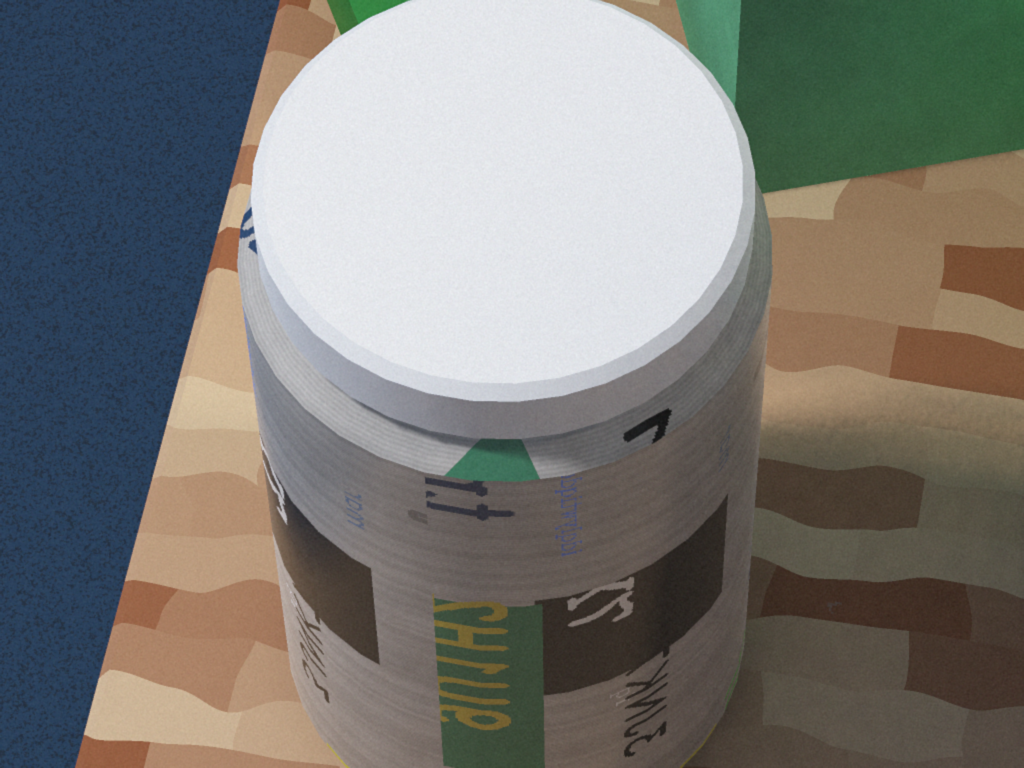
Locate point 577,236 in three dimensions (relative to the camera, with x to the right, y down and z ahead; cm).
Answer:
(1.0, -2.3, 61.1)

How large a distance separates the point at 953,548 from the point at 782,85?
0.10m

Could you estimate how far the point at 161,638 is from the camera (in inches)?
29.40

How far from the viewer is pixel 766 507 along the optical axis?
0.76 metres

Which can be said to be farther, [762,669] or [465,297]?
[762,669]

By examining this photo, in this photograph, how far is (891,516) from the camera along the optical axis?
758mm

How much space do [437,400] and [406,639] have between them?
0.07 m

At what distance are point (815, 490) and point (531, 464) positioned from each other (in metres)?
0.16

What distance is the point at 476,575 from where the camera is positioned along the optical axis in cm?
63.7

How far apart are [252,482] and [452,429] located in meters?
0.16

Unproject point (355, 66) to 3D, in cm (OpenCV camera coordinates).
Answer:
(-2.5, -5.0, 62.8)

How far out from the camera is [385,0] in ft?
2.60

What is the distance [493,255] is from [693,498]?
0.06 m

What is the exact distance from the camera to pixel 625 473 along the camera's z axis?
24.33 inches

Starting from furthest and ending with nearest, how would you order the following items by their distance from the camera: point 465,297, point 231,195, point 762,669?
point 231,195 > point 762,669 > point 465,297

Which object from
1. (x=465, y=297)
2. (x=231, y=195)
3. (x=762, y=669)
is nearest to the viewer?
(x=465, y=297)

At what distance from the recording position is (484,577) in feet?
2.09

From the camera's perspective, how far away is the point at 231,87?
1613 millimetres

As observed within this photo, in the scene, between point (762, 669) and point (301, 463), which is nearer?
point (301, 463)

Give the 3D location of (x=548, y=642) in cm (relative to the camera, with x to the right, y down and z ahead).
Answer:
(0.6, 4.3, 65.7)

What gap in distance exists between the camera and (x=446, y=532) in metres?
0.63

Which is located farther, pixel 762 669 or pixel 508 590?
pixel 762 669

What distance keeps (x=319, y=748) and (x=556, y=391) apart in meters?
0.16
